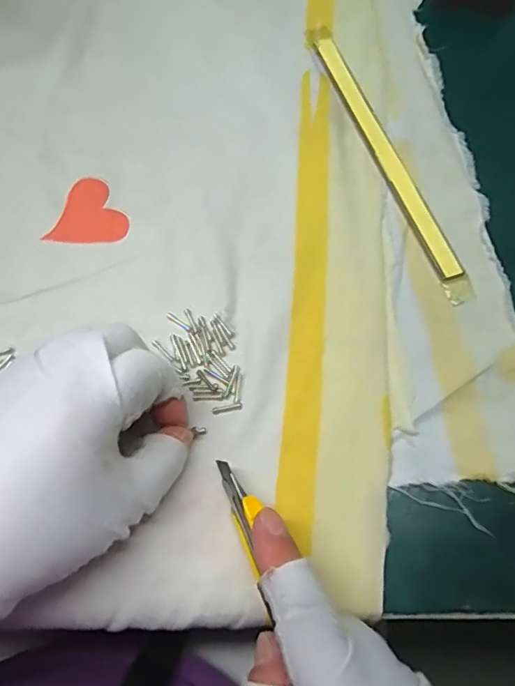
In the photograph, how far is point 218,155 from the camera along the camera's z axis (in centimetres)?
31.2

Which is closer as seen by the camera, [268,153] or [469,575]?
[469,575]

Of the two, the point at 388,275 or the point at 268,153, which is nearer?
the point at 388,275

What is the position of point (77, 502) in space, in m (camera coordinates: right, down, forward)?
(-0.065, 0.057, 0.189)

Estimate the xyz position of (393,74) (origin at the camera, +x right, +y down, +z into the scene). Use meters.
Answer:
(0.085, -0.167, 0.327)

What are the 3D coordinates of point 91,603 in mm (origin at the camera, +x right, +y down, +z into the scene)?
(-73, 115, 232)

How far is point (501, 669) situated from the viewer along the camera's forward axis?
43.99 inches

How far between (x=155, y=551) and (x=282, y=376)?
10.0 cm

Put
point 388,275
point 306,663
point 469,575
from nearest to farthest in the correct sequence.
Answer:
1. point 306,663
2. point 469,575
3. point 388,275

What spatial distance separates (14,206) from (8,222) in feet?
0.04

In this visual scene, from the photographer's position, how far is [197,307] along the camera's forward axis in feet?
0.91

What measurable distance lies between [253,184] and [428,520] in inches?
7.90

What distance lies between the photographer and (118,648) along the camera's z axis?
349mm

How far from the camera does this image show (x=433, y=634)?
4.107 feet

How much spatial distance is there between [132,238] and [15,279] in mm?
67

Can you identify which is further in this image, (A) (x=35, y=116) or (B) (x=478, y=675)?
(B) (x=478, y=675)

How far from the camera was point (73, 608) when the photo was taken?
0.23m

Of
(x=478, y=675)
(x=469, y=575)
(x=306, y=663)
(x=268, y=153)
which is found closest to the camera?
(x=306, y=663)

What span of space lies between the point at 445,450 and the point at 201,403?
11.9 centimetres

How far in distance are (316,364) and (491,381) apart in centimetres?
8.6

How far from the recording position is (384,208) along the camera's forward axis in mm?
295

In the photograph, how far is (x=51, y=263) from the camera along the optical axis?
0.29m

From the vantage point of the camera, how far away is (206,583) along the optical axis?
0.23 meters
